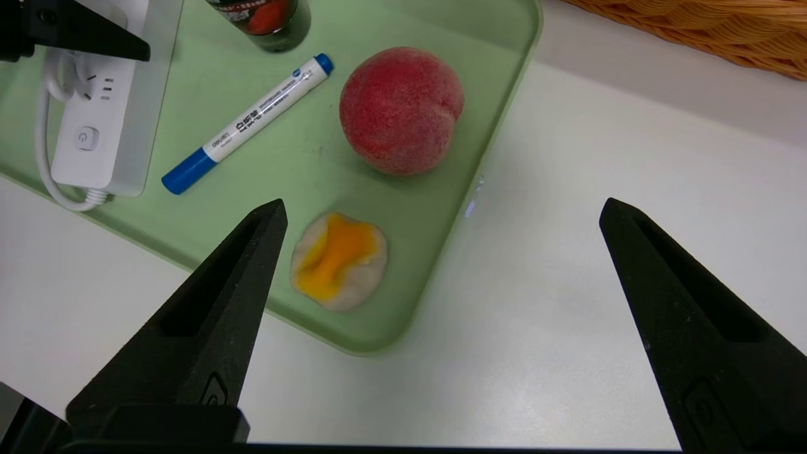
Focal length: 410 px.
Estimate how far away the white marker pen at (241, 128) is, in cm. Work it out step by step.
Physical span ~ 14.5 cm
Endpoints: (167, 188), (329, 59)
Apparent span = sqrt((329 - 167)**2 + (188 - 59)**2) = 207 px
Depth = focal length * physical span / apparent span = 410 * 14.5 / 207 = 28.7 cm
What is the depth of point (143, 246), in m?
0.29
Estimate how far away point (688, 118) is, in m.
0.26
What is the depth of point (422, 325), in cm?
26.7
